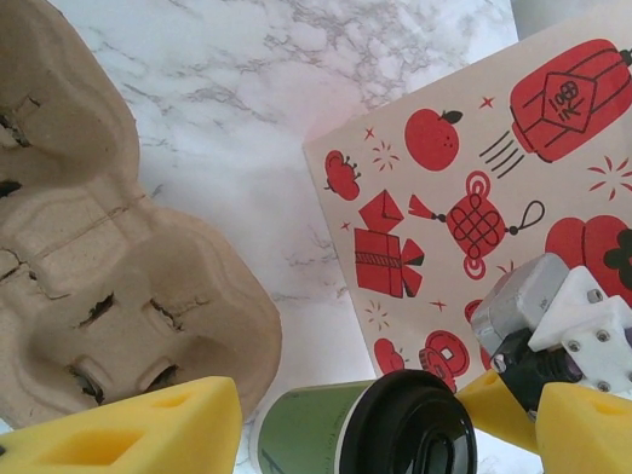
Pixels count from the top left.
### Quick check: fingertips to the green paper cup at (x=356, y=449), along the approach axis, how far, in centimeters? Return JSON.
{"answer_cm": 7.7}

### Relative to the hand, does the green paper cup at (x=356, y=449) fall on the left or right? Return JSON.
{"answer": "left"}

